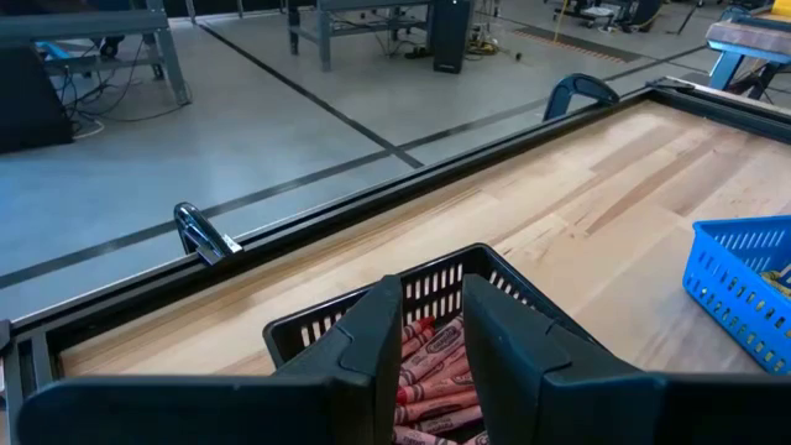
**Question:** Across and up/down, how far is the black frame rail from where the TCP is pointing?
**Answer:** 21.0cm to the left; 8.8cm down.

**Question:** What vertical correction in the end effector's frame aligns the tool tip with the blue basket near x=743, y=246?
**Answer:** 6.8cm down.

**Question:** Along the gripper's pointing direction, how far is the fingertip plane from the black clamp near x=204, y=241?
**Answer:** 17.5cm.

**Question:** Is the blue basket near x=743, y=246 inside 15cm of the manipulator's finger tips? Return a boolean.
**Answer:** False

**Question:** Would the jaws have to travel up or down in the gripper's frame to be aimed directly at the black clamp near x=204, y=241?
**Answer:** Down.

